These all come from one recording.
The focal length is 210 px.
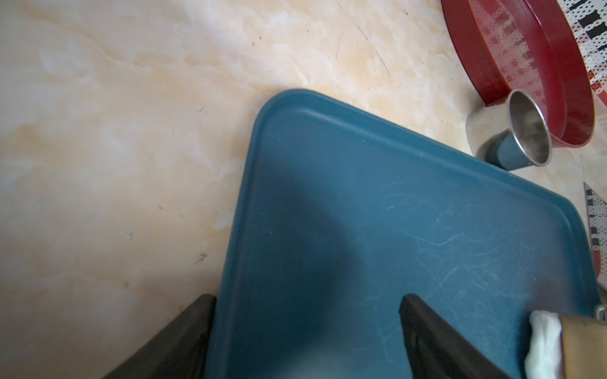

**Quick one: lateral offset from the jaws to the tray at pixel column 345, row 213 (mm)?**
right 23

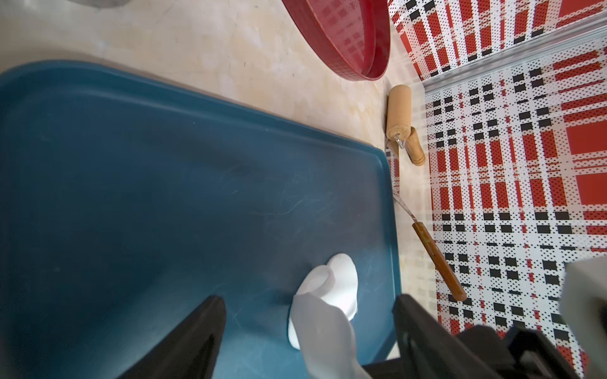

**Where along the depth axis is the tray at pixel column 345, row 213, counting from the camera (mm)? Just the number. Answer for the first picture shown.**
131

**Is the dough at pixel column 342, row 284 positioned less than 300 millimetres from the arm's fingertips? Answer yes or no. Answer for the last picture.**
Yes

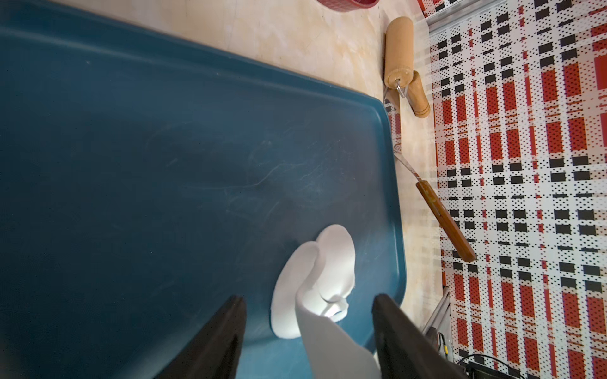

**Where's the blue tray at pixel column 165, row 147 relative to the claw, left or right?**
left

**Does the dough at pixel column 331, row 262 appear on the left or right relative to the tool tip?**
right

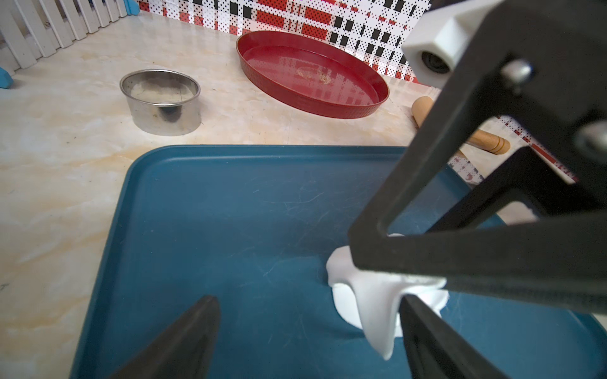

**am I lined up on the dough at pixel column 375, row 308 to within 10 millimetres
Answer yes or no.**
No

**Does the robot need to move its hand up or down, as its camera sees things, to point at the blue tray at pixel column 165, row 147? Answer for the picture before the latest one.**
up

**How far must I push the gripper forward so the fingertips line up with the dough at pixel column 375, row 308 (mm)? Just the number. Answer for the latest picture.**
7

